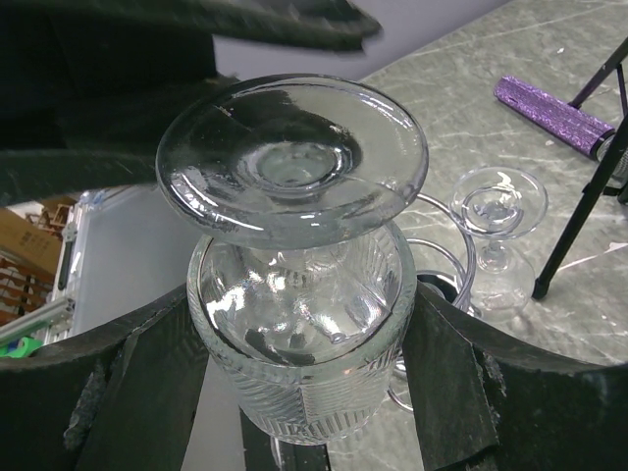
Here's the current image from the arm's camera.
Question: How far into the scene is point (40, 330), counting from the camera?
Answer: about 84.5 cm

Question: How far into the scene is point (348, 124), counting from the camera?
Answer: about 9.2 cm

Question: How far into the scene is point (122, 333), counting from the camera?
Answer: about 8.7 cm

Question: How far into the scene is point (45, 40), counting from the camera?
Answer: about 10.6 cm

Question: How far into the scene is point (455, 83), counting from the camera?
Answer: about 67.9 cm

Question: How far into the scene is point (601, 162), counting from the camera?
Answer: about 34.2 cm

